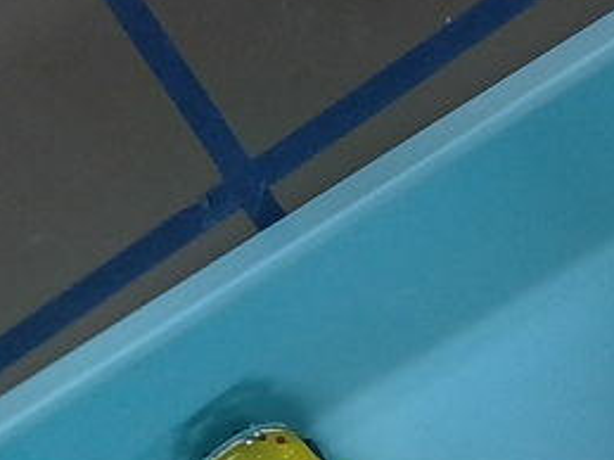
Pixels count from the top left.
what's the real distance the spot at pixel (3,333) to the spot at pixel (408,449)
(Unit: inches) 5.4
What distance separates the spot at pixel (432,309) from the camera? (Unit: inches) 14.0
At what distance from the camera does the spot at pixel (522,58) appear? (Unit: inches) 13.8
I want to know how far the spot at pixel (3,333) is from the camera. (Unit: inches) 13.6
